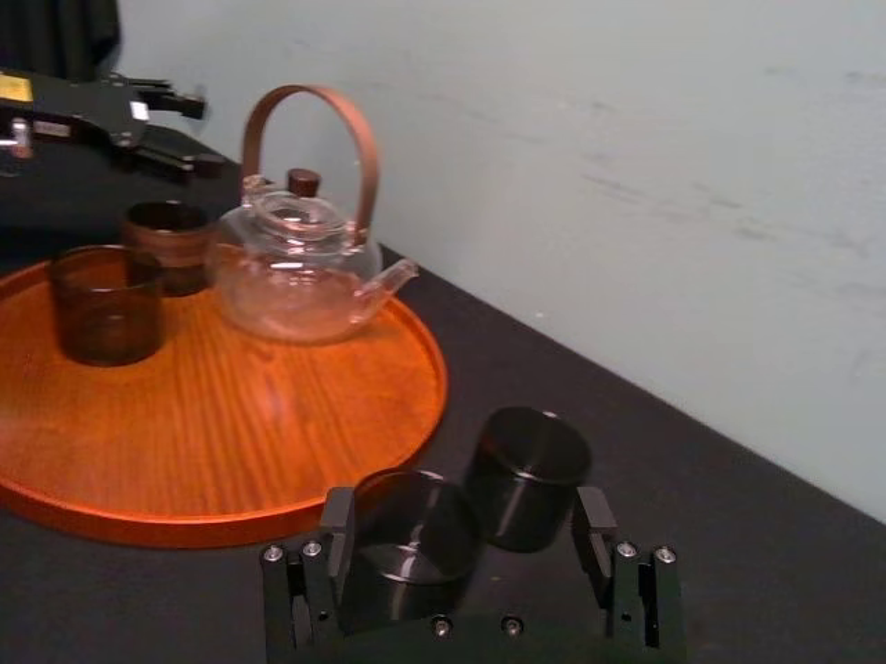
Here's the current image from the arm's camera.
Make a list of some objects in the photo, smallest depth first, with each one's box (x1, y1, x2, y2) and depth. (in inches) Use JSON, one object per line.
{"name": "dark glass cup", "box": [341, 470, 483, 632], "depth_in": 11.6}
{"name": "round wooden tray", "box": [0, 264, 447, 548], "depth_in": 13.1}
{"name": "dark glass cup", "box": [47, 245, 163, 367], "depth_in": 13.2}
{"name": "dark glass cup", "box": [465, 407, 591, 552], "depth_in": 14.1}
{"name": "glass teapot", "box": [206, 86, 418, 343], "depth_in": 16.0}
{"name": "dark glass cup", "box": [122, 201, 212, 296], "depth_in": 16.5}

